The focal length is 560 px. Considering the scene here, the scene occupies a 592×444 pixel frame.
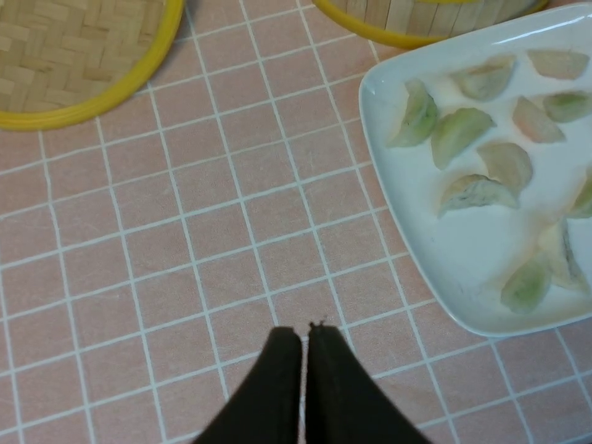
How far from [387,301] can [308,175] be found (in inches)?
4.54

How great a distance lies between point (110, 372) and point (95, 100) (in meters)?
0.216

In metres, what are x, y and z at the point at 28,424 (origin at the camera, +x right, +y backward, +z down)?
(-0.184, -0.382, 0.140)

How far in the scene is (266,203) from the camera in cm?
43.1

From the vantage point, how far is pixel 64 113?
449 millimetres

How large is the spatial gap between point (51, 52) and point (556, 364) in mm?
461

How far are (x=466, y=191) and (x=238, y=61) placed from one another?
0.217 meters

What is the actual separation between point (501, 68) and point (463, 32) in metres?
0.044

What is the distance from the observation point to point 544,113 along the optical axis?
1.439ft

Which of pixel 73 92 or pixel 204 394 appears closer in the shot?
pixel 204 394

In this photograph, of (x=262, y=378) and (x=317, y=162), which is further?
(x=317, y=162)

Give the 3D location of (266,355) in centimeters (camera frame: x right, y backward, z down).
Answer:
(-0.5, -9.9, 2.4)

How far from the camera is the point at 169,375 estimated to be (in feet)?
1.282

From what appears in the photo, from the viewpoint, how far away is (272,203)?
431 mm

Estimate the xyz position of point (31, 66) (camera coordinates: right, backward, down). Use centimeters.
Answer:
(-21.9, -46.3, -12.8)

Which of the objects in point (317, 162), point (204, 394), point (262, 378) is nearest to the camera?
point (262, 378)

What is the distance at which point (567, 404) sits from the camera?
38.0 cm

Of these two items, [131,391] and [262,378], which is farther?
[131,391]

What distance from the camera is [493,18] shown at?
45.1 centimetres

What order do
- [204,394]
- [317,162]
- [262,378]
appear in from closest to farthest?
[262,378] → [204,394] → [317,162]

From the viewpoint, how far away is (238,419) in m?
0.079

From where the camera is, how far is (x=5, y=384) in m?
0.391

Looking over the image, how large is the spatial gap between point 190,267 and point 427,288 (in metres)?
0.176
